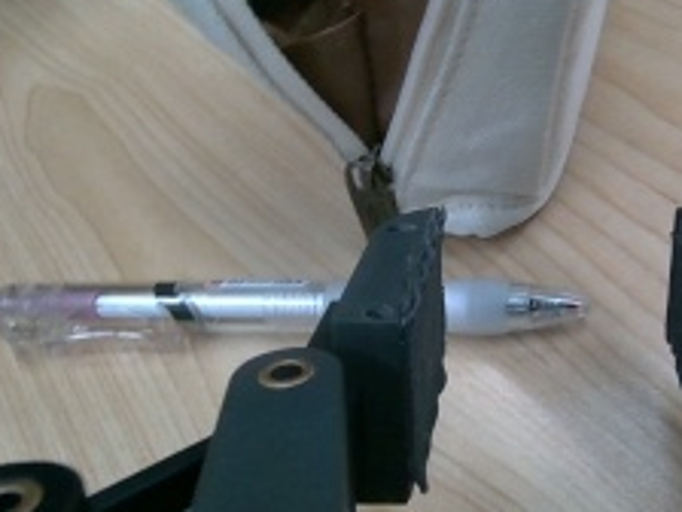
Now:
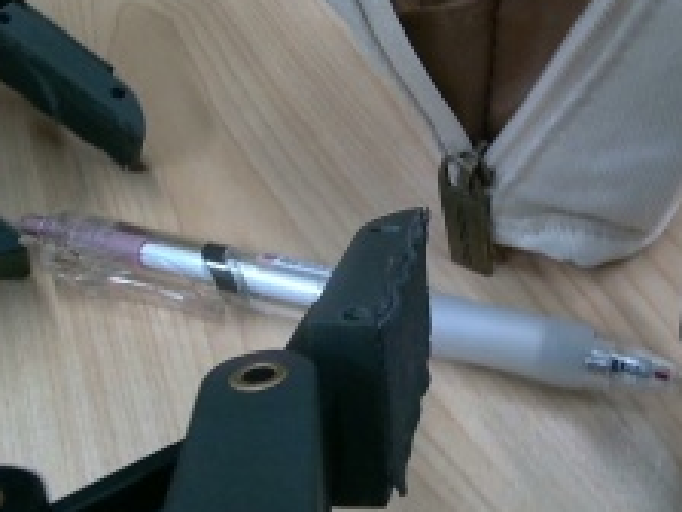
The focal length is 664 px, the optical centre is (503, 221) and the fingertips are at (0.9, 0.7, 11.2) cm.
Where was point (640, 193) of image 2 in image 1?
[514, 161]
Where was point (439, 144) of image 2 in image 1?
[340, 154]
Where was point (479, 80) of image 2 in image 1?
[363, 92]
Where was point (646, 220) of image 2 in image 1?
[528, 186]
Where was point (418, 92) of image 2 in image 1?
[311, 111]
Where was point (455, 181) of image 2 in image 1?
[360, 183]
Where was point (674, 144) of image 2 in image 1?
[527, 113]
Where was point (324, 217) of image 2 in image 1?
[255, 243]
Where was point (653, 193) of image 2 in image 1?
[524, 160]
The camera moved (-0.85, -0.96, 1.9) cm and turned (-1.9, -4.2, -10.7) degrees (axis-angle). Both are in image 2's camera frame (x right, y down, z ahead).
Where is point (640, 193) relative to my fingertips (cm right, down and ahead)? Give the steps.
Match in image 1: (514, 161)
Lens distortion: small
Without the rotation = (514, 161) rotated by (1.9, 4.2, 10.7) degrees = (576, 146)
Shift in x = 576 - 640 = -64 px
Pixels from centre = 576 - 503 = 73 px
Depth = (focal length · move right - pixels from centre · move ahead) / shift = (664 · (-0.85) - 73 · 1.9) / (-64) = (-564.4 - 138.7) / (-64) = -703.1 / (-64) = 11.0 cm
Right of the camera = (x - centre x) · depth / focal length = (640 - 503) · 11.0 / 664 = 2.3 cm
Down from the camera = (y - centre y) · depth / focal length = (193 - 221) · 11.0 / 664 = -0.5 cm
Offset = (right, down, depth) - fingertips = (2.3, -0.5, 11.0) - (0.9, 0.7, 11.2) = (1.4, -1.2, -0.2) cm
Would closing now pinch that exact spot? maybe
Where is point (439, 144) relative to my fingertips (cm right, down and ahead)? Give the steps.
Match in image 1: (340, 154)
Lens distortion: small
Without the rotation = (340, 154) rotated by (1.9, 4.2, 10.7) degrees = (407, 109)
Shift in y = 109 - 144 = -35 px
Pixels from centre = 109 - 221 = -112 px
Depth = (focal length · move down - pixels from centre · move ahead) / shift = (664 · (-0.96) - (-112) · 1.9) / (-35) = (-637.44 - (-212.8)) / (-35) = -424.64 / (-35) = 12.1 cm
Right of the camera = (x - centre x) · depth / focal length = (439 - 503) · 12.1 / 664 = -1.2 cm
Down from the camera = (y - centre y) · depth / focal length = (144 - 221) · 12.1 / 664 = -1.4 cm
Offset = (right, down, depth) - fingertips = (-1.2, -1.4, 12.1) - (0.9, 0.7, 11.2) = (-2.1, -2.1, 0.9) cm
Would closing now pinch that exact spot? maybe
